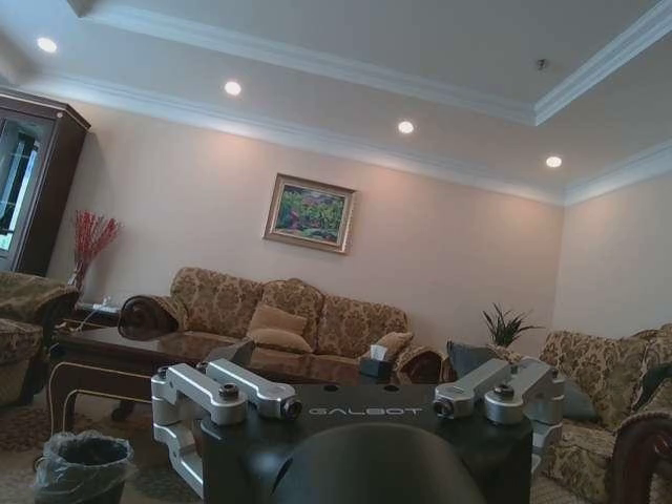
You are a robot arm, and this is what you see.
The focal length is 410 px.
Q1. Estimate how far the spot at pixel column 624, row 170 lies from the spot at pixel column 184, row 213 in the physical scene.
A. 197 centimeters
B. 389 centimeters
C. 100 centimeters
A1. B. 389 centimeters

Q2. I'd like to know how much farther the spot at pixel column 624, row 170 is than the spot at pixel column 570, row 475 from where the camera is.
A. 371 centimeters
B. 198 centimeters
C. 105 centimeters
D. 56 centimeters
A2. B. 198 centimeters

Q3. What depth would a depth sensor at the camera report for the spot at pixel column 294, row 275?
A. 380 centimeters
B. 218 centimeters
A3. A. 380 centimeters

